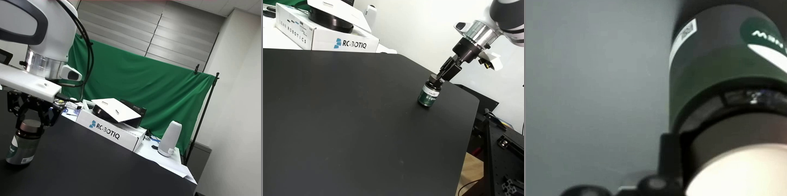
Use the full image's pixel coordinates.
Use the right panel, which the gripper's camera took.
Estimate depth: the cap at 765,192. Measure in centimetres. Roughly 14.4 cm from the viewpoint.
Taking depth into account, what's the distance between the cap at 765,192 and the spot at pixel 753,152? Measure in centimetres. It comes to 1.8 cm.
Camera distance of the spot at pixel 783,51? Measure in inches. Roughly 7.6 in from the viewpoint.
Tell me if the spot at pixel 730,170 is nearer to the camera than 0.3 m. yes
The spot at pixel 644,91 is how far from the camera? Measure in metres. 0.268 m from the camera.
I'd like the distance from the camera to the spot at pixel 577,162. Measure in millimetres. Looks like 300 mm.
